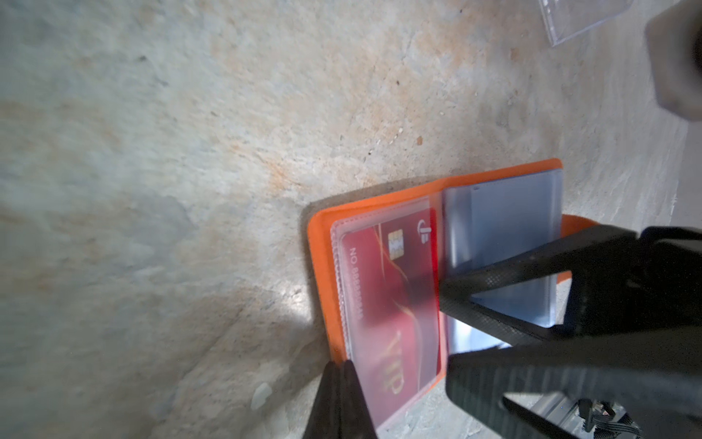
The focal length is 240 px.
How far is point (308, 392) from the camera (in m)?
0.100
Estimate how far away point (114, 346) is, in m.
0.067
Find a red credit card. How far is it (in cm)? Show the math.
Pixel: (388, 270)
Opposite edges: (387, 221), (393, 413)
Size in the image = sqrt((393 - 387)^2 + (413 - 221)^2) = 192 px
True size ≈ 8.4 cm
Depth = focal length * true size / size in the image = 240 * 8.4 / 192 = 10.5 cm
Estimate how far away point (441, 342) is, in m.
0.128
